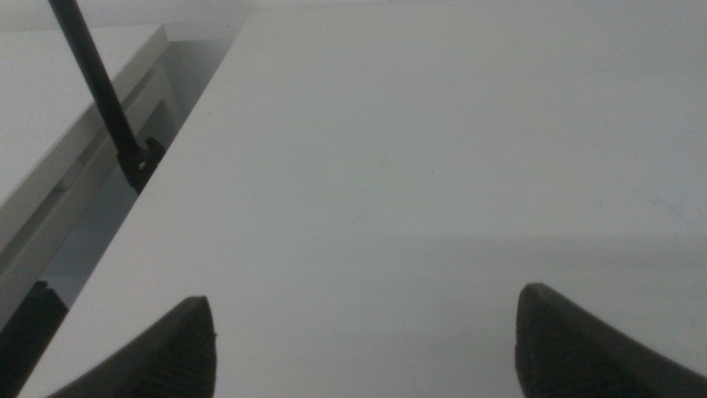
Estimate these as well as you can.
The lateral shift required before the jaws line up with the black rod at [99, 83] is twenty-two centimetres left.
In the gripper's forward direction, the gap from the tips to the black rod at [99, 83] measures thirty-three centimetres.
